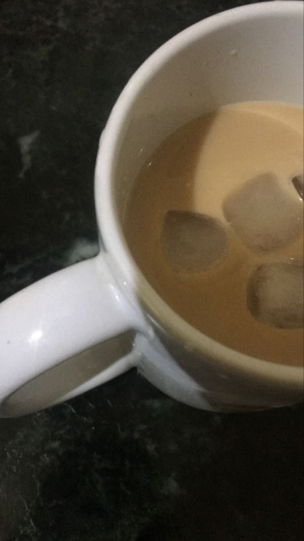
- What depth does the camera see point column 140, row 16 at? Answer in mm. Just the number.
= 254
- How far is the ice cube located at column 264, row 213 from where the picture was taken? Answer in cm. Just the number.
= 19.9
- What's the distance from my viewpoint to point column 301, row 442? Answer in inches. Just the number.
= 8.2
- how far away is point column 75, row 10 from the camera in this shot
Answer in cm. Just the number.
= 25.4
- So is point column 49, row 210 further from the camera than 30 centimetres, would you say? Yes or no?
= No.
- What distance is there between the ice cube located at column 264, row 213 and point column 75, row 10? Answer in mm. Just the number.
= 102
